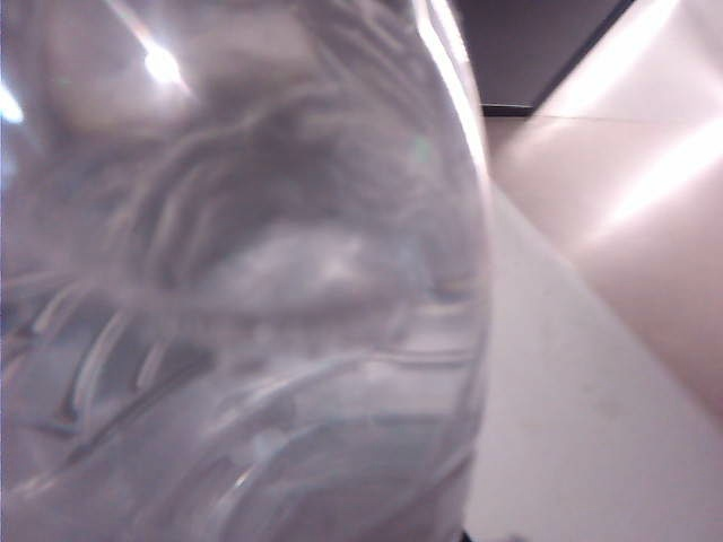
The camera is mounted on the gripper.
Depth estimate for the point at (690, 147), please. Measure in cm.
From the viewpoint of this photo, the point at (690, 147) is 308.5 centimetres away.

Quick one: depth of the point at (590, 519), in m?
The range from the camera to the point at (590, 519) is 0.263 metres.

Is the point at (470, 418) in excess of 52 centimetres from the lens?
No.

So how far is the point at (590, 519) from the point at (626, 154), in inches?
A straight line from the point at (590, 519) to the point at (626, 154) would be 107.4 inches long.

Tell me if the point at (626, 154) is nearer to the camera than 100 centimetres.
No.

